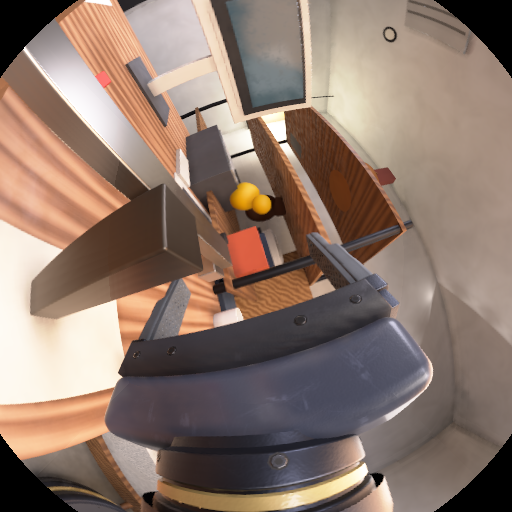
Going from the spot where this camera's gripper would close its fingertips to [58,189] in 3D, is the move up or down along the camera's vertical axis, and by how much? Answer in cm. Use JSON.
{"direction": "up", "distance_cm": 11.1}

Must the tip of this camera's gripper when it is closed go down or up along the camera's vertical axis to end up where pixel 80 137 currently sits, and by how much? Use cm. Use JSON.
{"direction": "up", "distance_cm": 6.3}

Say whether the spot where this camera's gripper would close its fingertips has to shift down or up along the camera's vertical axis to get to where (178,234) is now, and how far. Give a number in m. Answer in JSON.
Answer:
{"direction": "up", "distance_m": 0.019}

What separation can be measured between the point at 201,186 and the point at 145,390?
944mm

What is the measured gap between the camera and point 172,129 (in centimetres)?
77.1

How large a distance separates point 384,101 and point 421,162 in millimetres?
749

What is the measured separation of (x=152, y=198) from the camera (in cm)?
8.1

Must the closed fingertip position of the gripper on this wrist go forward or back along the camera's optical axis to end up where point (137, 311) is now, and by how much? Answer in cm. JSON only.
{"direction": "forward", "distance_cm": 14.5}

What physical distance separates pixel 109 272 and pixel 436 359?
242.9cm

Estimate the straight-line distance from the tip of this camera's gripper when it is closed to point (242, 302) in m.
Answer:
1.252

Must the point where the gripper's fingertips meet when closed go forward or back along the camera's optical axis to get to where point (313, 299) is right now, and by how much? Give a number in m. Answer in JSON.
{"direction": "back", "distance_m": 0.090}

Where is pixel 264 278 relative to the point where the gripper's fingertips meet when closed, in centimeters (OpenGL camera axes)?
(4.4, -8.2, -59.9)

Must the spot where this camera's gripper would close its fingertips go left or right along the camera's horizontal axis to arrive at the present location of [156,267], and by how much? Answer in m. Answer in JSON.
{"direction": "left", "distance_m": 0.039}

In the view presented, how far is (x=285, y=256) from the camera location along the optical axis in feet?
4.626

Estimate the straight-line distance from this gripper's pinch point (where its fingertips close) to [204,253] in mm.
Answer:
69

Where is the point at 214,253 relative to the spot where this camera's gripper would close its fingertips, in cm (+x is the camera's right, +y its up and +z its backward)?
(-3.8, 1.2, -5.6)

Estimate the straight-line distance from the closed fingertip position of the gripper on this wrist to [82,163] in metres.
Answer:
0.366

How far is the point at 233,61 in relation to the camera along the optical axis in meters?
0.486

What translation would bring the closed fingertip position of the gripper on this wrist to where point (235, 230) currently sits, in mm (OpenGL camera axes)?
(-140, 195, -1206)

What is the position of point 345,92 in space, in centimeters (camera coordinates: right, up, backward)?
(117.5, 214.6, -160.0)
